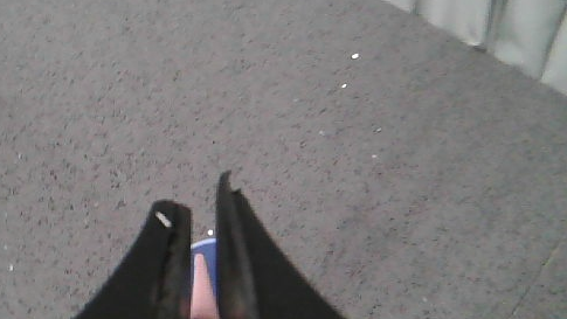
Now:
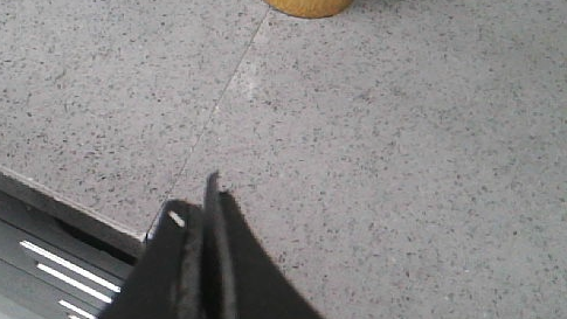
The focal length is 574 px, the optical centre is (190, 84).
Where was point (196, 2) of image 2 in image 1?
out of view
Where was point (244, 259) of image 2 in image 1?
on the gripper
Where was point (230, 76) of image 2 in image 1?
out of view
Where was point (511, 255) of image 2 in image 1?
out of view
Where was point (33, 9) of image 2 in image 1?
out of view
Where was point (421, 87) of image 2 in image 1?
out of view
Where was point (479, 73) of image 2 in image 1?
out of view
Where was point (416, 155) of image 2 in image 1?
out of view
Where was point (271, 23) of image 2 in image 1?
out of view
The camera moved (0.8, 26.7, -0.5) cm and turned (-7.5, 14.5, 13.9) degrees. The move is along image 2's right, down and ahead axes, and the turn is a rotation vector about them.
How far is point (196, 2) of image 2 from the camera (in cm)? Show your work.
Match in image 1: out of view, so can't triangulate
Depth by eye ≈ 41.8 cm
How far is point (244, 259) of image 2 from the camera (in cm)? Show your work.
Match in image 1: it moves with the camera, so can't triangulate
Depth by eye ≈ 8.8 cm
